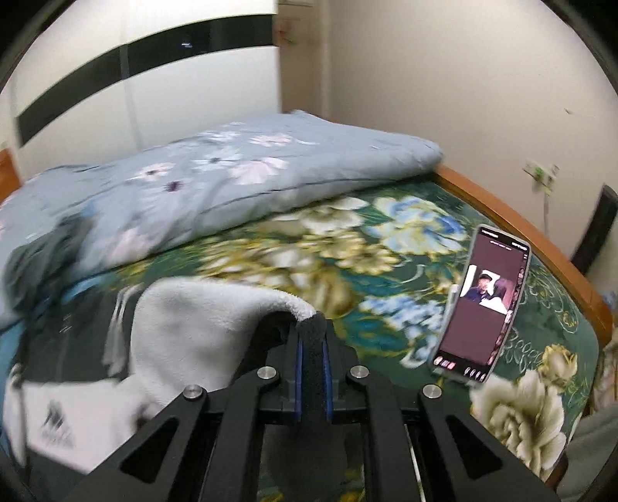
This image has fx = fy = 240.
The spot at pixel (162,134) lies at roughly 118.5 centimetres from the camera.
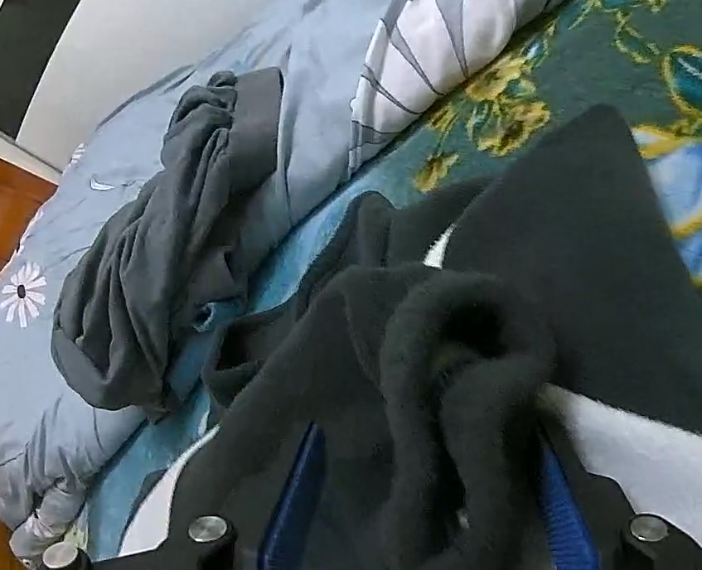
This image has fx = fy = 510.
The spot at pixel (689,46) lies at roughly 16.1 centimetres from the camera.
